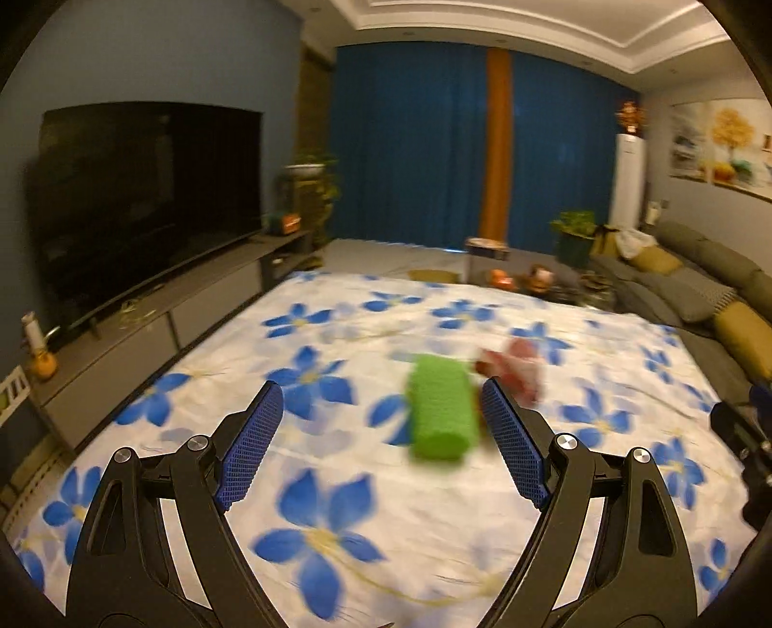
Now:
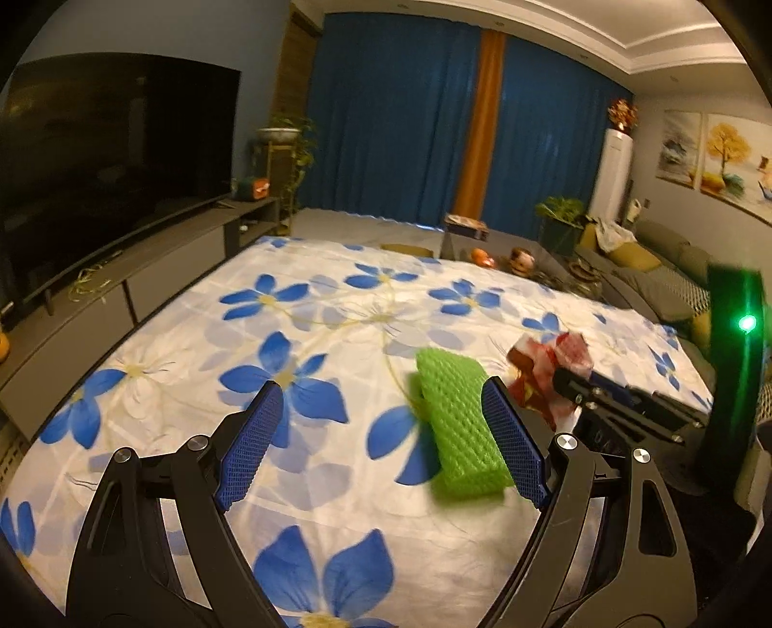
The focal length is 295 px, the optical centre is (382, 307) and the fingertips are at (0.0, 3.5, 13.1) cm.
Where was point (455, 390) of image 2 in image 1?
[438, 384]
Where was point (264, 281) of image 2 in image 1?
[296, 308]
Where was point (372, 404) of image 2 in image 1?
[375, 393]
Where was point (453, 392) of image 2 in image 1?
[436, 386]
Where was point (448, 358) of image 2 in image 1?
[437, 361]
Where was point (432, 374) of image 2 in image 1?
[421, 373]
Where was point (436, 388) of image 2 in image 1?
[423, 382]
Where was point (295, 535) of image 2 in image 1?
[310, 473]
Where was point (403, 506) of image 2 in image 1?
[388, 459]
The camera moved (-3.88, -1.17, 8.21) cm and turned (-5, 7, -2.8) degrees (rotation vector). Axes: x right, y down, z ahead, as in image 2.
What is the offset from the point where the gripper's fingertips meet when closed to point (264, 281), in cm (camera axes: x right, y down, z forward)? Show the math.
In image 1: (296, 308)
Lens distortion: small
Corrected for the turn = (296, 308) rotated by (5, -7, 2.8) degrees = (255, 276)
Shift in x = 255 - 264 = -9 px, too small to triangulate
Depth by eye ≈ 33.3 cm
Right of the camera ≈ -14.2 cm
Down from the camera ≈ -3.2 cm
From the fingertips = (right, down, depth) - fingertips = (-14.2, -3.2, 33.3) - (0.0, 3.5, 13.1) = (-14.2, -6.7, 20.2) cm
Would closing now pinch that exact spot? no
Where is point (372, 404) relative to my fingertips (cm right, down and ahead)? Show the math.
In image 1: (375, 393)
Lens distortion: small
Corrected for the turn = (375, 393) rotated by (5, -7, 2.8) degrees = (336, 365)
Shift in y = 365 - 404 = -39 px
Pixels from centre = 365 - 307 = 58 px
Depth = (focal length * move down - pixels from centre * move ahead) / shift = (295 * (-1.17) - 58 * 8.21) / (-39) = (-345.15 - 476.18) / (-39) = -821.33 / (-39) = 21.1 cm
Right of the camera ≈ -0.8 cm
Down from the camera ≈ 7.2 cm
From the fingertips = (right, down, depth) - fingertips = (-0.8, 7.2, 21.1) - (0.0, 3.5, 13.1) = (-0.8, 3.7, 8.0) cm
Would closing now pinch that exact spot? no
